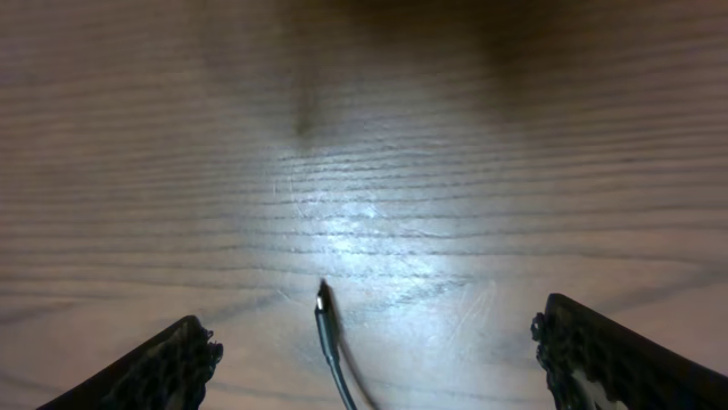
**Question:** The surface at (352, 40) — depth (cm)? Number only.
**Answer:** 12.7

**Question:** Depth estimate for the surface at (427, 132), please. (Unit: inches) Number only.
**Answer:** 5.4

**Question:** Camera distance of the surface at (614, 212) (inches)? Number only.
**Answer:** 5.7

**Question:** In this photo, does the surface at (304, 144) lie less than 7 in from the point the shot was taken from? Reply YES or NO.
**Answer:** YES

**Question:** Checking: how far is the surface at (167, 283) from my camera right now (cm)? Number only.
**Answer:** 17.7

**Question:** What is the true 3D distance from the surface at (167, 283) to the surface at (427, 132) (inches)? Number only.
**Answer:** 5.5

